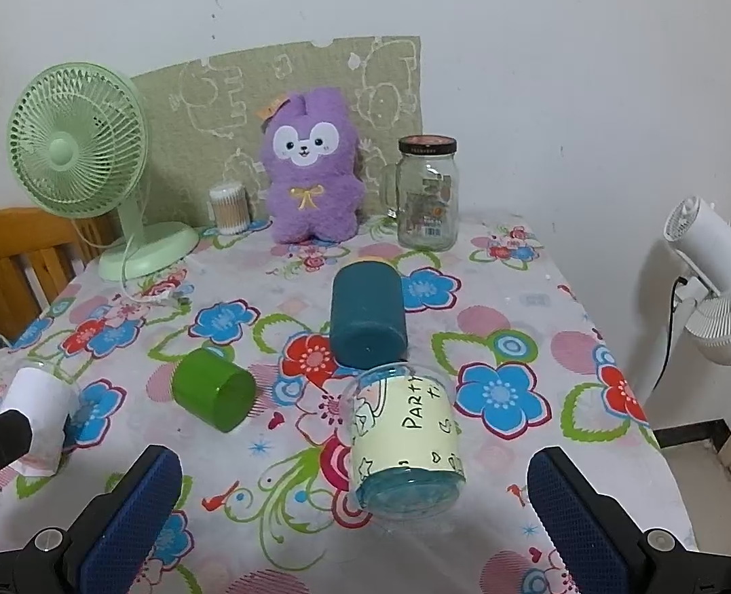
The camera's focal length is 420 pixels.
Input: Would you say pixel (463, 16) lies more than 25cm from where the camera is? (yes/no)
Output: Yes.
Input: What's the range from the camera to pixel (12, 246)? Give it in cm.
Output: 65cm.
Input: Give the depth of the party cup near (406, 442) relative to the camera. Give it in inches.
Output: 8in.
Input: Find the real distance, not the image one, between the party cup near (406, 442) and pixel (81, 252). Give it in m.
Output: 0.74m.
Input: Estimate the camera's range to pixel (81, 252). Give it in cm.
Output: 66cm.
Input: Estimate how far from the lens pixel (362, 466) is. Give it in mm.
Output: 210mm.
